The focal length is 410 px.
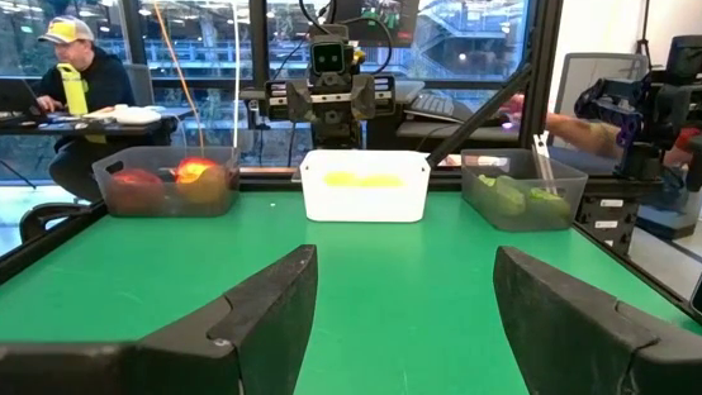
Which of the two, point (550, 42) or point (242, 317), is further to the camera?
point (550, 42)

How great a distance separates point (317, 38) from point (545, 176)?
42.8 cm

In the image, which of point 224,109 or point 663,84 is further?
point 224,109

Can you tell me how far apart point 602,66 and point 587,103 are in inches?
72.42

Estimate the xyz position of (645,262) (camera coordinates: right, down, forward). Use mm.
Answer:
(1575, 349, 2101)

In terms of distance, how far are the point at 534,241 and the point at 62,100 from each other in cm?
239.4

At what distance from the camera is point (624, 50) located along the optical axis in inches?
117.56

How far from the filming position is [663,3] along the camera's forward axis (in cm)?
278.9

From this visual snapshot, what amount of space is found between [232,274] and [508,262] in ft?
1.395

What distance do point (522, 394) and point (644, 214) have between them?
283.7 centimetres

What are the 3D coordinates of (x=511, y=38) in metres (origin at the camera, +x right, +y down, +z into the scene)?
(1.278, -1.267, 3.178)

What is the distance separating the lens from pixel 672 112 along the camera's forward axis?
2.100 ft

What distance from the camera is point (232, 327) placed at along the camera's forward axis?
65mm

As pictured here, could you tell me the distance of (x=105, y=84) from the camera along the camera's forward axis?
2.140 meters

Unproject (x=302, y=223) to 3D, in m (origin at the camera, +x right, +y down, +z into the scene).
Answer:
(-0.072, 0.039, 0.618)

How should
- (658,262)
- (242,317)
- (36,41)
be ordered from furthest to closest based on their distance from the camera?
(36,41) → (658,262) → (242,317)

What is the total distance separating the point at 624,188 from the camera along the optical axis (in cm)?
75.4

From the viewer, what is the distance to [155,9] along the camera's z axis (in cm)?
301.3

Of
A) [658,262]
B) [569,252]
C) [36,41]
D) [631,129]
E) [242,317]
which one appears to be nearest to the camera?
[242,317]

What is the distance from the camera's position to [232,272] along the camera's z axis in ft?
1.574

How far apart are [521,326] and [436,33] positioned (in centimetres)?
338.9

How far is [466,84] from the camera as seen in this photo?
10.727 ft

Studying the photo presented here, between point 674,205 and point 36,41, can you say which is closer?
point 674,205
